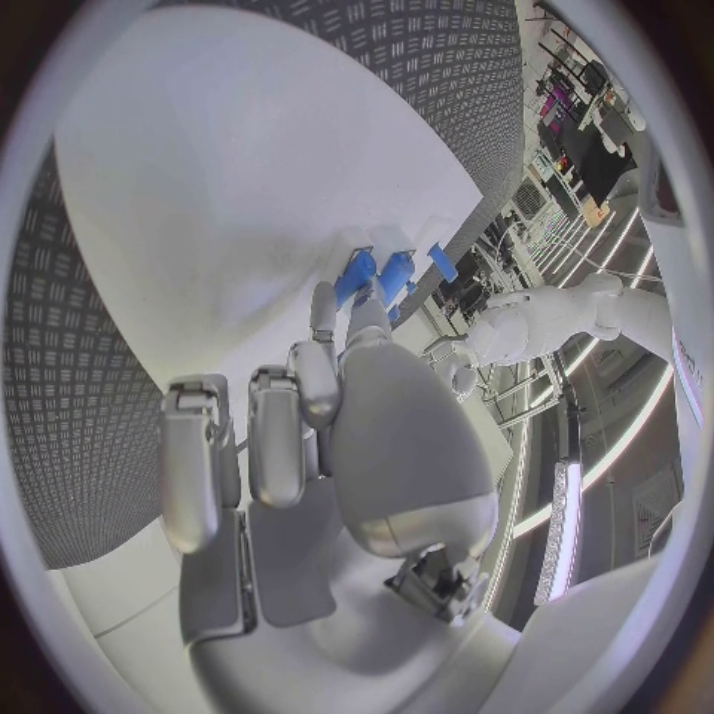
What is the Euclidean distance between the point at (369, 241) and the point at (326, 250) in millimeters? Roughly is fine.

26 mm.

How far is the point at (217, 286) from me, looking through this camera in millimeters? Roughly is fine.

77 mm.

Next, the distance between the point at (217, 286) and the point at (347, 142). In millimeters, please. Roughly is fine.

75 mm.

Is the point at (326, 250) farther from the camera than the point at (347, 142), or is it the other way around?

The point at (326, 250).

Estimate the real-world distance between the point at (304, 314) and the point at (234, 357). In millimeters, please. Roughly is fine.

58 mm.

Depth order question: does the point at (304, 314) come after the point at (391, 185) going away from the camera? True or false?

True.

